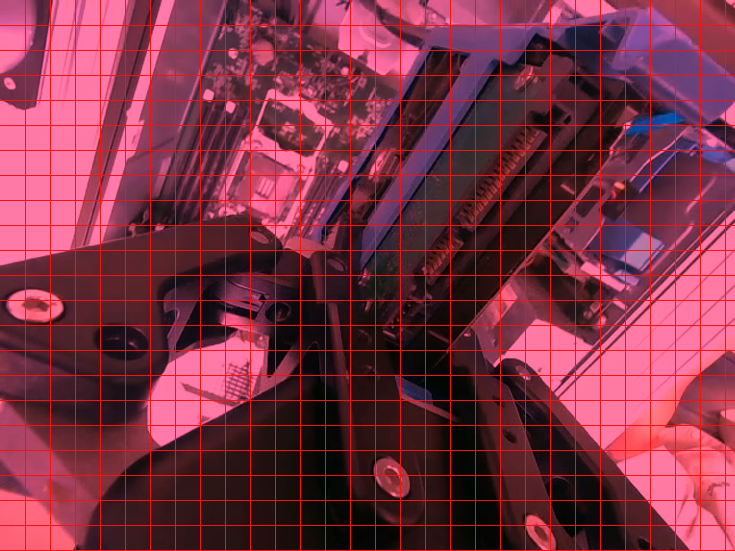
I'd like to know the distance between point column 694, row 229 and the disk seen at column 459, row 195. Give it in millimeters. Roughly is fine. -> 346 mm
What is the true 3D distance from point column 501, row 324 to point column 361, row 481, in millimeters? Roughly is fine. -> 376 mm
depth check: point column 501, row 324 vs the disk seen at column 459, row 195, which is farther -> point column 501, row 324
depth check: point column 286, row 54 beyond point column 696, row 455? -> nope
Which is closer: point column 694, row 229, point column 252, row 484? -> point column 252, row 484
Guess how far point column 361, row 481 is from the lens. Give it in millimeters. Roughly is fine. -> 63 mm
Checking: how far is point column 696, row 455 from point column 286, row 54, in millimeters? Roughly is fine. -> 1051 mm
